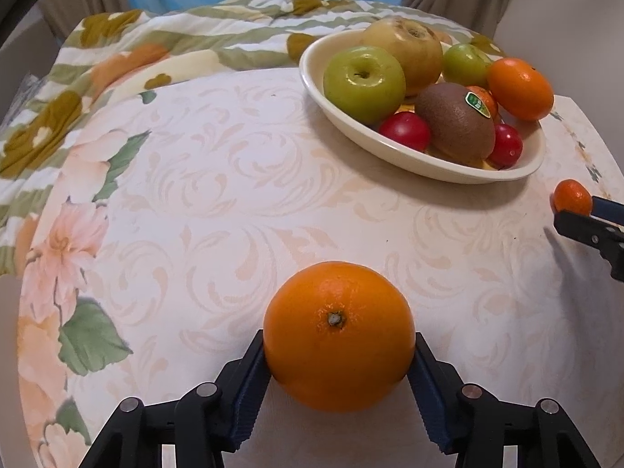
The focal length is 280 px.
1. With only rightward moves allowed in the camera's view, which of the kiwi or the large orange near (338, 326) should be moved to close the gap between them?
the large orange
2. Would the kiwi have to move rightward in the image to sit directly above or below the green apple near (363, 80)?
no
3. Sweeping the gripper from the image's right edge toward its left edge, which object does it meet first, the green apple or the small orange near (517, 86)?
the small orange
4. Working up from the photo's lower edge, would the kiwi be met later than the large orange near (338, 326)?
yes
